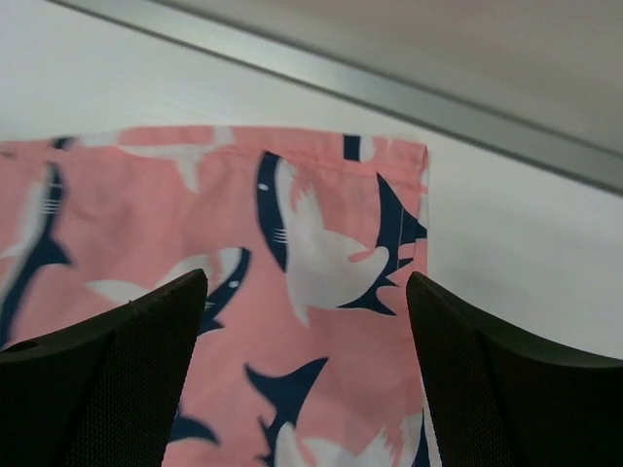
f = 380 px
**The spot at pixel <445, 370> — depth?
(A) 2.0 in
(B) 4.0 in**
(B)

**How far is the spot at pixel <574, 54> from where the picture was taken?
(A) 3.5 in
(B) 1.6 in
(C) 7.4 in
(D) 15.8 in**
(C)

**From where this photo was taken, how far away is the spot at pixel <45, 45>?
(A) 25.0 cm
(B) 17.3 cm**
(A)

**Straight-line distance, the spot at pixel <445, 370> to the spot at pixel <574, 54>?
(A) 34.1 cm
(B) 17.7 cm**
(B)

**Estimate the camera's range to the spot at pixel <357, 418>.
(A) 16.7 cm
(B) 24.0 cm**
(B)

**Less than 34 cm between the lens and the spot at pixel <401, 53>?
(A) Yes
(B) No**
(A)

